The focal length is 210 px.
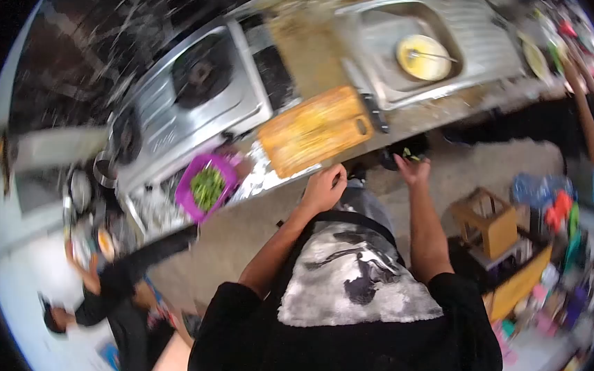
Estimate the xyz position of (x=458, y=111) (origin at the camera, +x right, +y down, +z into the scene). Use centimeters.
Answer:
(50.6, -23.9, 50.0)

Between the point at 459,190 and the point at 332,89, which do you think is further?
the point at 459,190

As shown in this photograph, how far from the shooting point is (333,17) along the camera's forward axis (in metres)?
0.528

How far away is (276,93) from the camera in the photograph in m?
0.611

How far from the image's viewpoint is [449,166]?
128.7cm

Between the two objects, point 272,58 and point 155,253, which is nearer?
point 272,58

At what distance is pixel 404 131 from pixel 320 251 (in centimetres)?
43.6

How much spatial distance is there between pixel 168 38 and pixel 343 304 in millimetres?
879

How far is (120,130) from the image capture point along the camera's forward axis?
0.630m

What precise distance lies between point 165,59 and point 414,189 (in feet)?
2.945

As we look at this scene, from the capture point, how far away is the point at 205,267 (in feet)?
6.523

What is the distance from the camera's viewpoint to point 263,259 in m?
0.432

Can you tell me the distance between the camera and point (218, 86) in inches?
20.64

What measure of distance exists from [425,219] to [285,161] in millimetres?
421

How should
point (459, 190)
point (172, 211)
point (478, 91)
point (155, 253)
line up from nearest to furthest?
point (478, 91) < point (172, 211) < point (459, 190) < point (155, 253)

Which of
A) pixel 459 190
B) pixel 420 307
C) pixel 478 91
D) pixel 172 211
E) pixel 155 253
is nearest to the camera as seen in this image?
pixel 420 307

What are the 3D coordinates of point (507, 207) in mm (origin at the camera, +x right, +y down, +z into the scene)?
(1476, 149, 942)

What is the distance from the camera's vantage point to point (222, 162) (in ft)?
2.242

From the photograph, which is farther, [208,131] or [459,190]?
[459,190]

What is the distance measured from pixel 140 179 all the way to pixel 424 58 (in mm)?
1177

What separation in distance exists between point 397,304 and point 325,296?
92 millimetres

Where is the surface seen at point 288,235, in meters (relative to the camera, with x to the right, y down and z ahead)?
(-0.018, 0.111, 0.461)

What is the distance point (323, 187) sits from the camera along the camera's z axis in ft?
1.557
